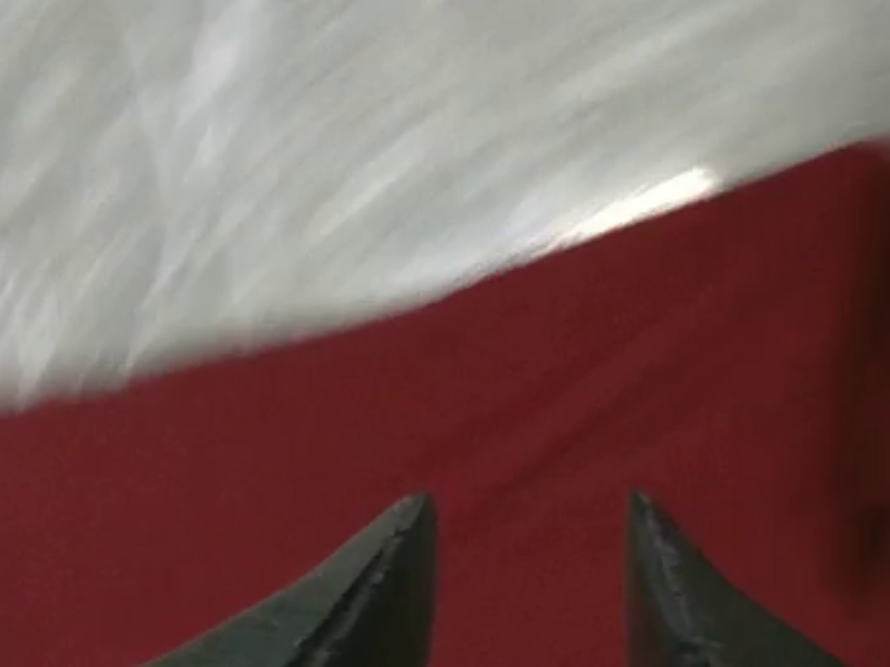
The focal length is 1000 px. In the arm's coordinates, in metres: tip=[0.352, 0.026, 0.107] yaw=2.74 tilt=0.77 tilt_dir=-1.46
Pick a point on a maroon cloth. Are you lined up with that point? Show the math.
Maroon cloth: pixel (747, 354)
Where the gripper would land, going straight down: (707, 401)
Gap right in the image ≈ 0.008 m
Gap up in the image ≈ 0.011 m
Image right, in the arm's axes = (cos(yaw), sin(yaw)) = (cos(2.74), sin(2.74)) = (-0.920, 0.391)
Image up, in the arm's axes = (-sin(yaw), cos(yaw)) = (-0.391, -0.920)
Move = gap right * image right + gap up * image up = 0.008 * (-0.920, 0.391) + 0.011 * (-0.391, -0.920) = (-0.012, -0.007) m
Target = tip + move = (0.352, 0.026) + (-0.012, -0.007) = (0.340, 0.019) m
Length of the move = sqrt((-0.012)^2 + (-0.007)^2) = 0.014 m
Lined up (within 0.02 m)? 0.014 < 0.02, so yes
